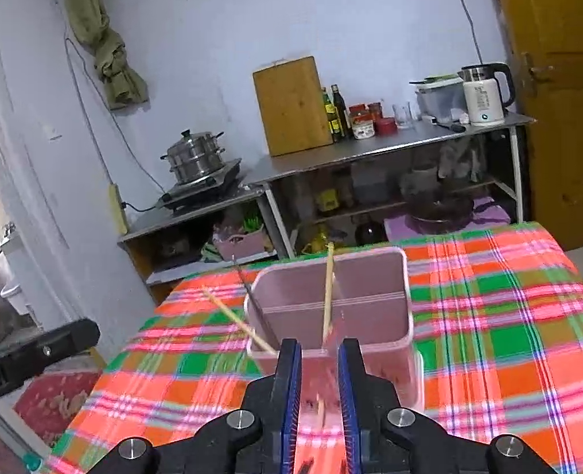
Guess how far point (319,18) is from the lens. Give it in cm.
~145.7 centimetres
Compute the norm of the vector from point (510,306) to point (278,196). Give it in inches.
~46.8 inches
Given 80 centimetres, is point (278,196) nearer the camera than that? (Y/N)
N
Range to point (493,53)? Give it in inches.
~54.3 inches
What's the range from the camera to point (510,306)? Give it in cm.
~35.9 centimetres
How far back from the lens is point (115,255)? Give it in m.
~1.473 metres
